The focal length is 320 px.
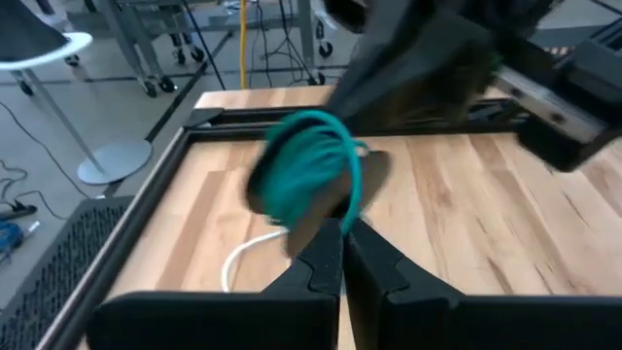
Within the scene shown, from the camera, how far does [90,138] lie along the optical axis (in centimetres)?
203.8

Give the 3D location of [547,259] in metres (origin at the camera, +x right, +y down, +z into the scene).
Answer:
(0.250, 0.087, 0.333)

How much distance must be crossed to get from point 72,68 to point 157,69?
1.272 metres

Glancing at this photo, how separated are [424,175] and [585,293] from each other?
21.1 centimetres

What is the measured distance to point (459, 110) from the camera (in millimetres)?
168

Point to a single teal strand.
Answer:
(355, 195)

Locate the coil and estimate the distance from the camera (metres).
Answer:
(306, 169), 0.133 metres

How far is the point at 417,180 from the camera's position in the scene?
1.434 ft

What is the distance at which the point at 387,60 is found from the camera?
0.156m

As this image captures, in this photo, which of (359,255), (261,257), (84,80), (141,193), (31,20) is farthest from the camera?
(84,80)

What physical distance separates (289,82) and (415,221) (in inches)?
83.61

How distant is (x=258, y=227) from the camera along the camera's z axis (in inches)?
15.67

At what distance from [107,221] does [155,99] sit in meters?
1.961

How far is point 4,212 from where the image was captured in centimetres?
156.0

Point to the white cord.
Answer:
[229,261]

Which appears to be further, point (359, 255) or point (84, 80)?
point (84, 80)

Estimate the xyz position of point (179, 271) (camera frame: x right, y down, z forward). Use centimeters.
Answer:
(-15.5, 10.8, 36.1)

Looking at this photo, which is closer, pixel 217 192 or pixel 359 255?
pixel 359 255

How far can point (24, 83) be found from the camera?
8.948 feet

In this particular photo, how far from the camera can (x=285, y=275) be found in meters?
0.065
